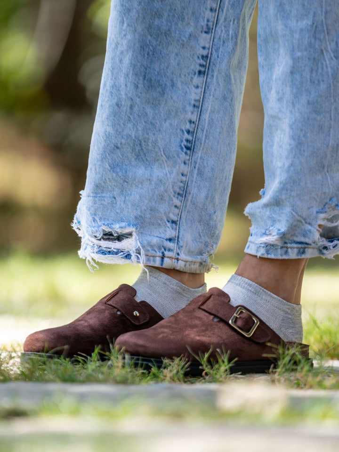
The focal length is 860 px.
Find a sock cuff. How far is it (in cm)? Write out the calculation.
Pixel: (263, 294)
Endpoints: (230, 276), (300, 312)
Apparent size = sqrt((300 - 230)**2 + (312 - 276)**2) = 79 px
True size ~ 10.5 cm
Depth = focal length * true size / apparent size = 860 * 10.5 / 79 = 114.3 cm
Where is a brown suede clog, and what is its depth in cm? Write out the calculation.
Pixel: (208, 336)
Endpoints: (119, 336), (307, 346)
Apparent size = sqrt((307 - 119)**2 + (346 - 336)**2) = 188 px
True size ~ 24.5 cm
Depth = focal length * true size / apparent size = 860 * 24.5 / 188 = 112.1 cm
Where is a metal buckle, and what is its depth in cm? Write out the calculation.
Pixel: (238, 328)
Endpoints: (234, 313), (254, 332)
Apparent size = sqrt((254 - 234)**2 + (332 - 313)**2) = 28 px
True size ~ 3.6 cm
Depth = focal length * true size / apparent size = 860 * 3.6 / 28 = 110.6 cm
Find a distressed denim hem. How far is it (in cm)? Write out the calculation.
Pixel: (128, 249)
Endpoints: (73, 228), (217, 267)
Apparent size = sqrt((217 - 73)**2 + (267 - 228)**2) = 149 px
True size ~ 21.1 cm
Depth = focal length * true size / apparent size = 860 * 21.1 / 149 = 121.8 cm
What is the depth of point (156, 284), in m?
1.225
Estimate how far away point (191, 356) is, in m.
1.096
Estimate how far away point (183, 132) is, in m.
1.226
